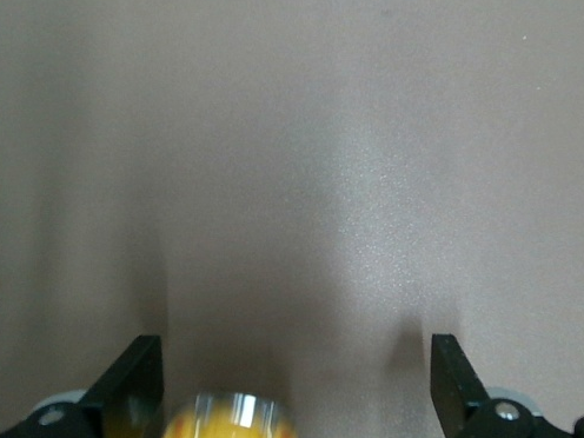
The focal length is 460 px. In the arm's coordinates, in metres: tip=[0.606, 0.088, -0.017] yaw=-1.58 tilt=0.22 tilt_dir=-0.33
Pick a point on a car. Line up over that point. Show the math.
Car: at (229, 423)
Spot straight below the gripper: (297, 343)
Offset right in the image ≈ -0.020 m
Offset up in the image ≈ -0.015 m
Image right, in the arm's axes = (cos(yaw), sin(yaw)) = (cos(-1.58), sin(-1.58)) = (-0.009, -1.000)
Image up, in the arm's axes = (-sin(yaw), cos(yaw)) = (1.000, -0.009)
Move = offset right · image right + offset up · image up = -0.020 · (-0.009, -1.000) + (-0.015) · (1.000, -0.009) = (-0.015, 0.020) m
Target = tip + move = (0.606, 0.088) + (-0.015, 0.020) = (0.591, 0.108) m
Length of the move = √((-0.015)² + 0.020²) = 0.025 m
Lined up before the move (within 0.02 m)? 0.025 ≥ 0.02, so no
